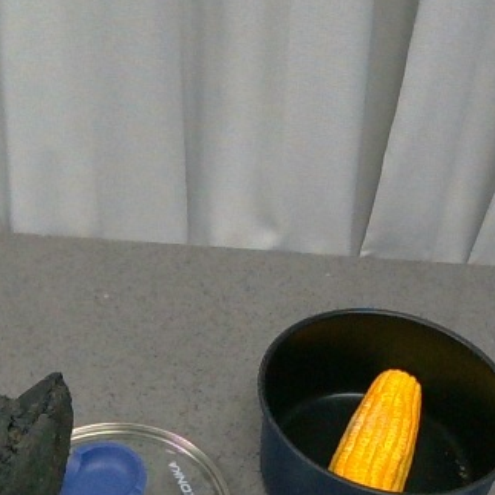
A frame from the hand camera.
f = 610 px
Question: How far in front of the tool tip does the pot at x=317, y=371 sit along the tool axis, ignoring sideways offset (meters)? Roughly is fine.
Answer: approximately 0.31 m

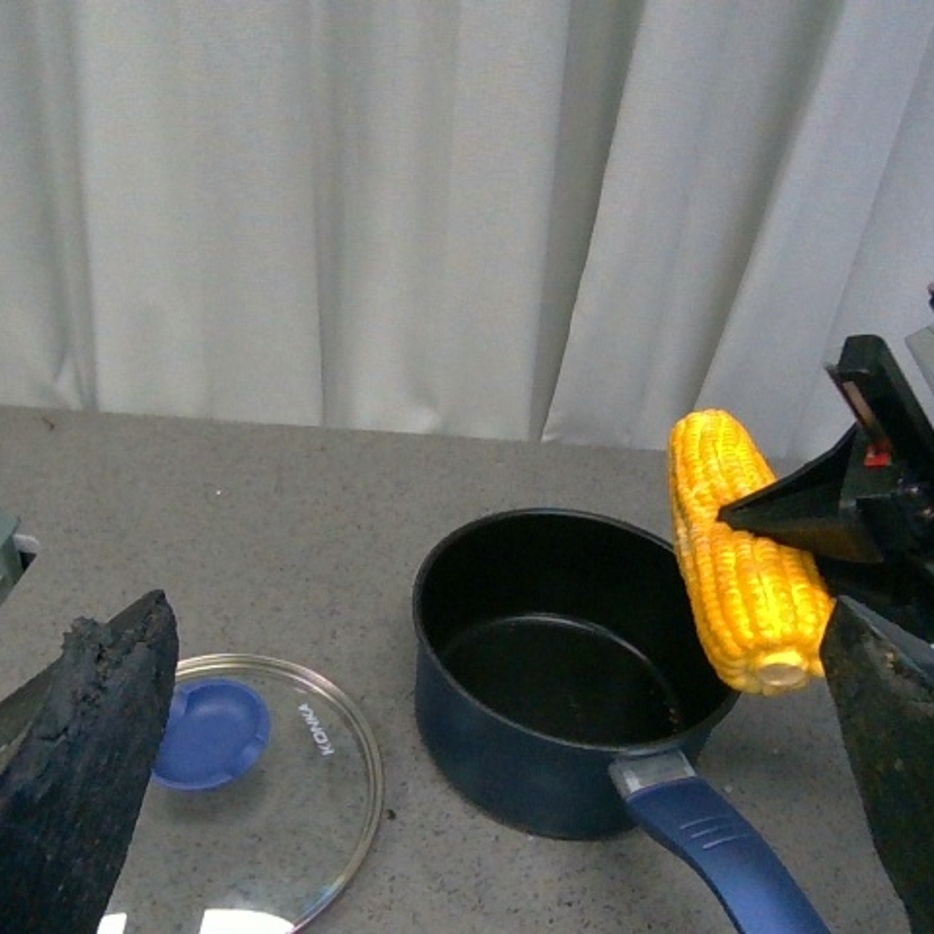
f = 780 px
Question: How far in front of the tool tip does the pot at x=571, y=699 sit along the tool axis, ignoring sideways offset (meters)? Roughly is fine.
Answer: approximately 0.25 m

